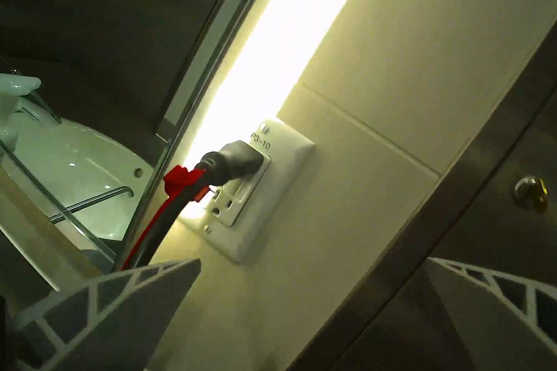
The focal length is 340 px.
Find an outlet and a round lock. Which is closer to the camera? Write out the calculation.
Outlet: at (255, 191), depth ≈ 22.3 cm
Round lock: at (528, 194), depth ≈ 18.8 cm
Comparison: 18.8 < 22.3
Answer: round lock
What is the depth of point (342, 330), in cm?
22.5
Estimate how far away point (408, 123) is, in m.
0.199
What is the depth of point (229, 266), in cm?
23.9
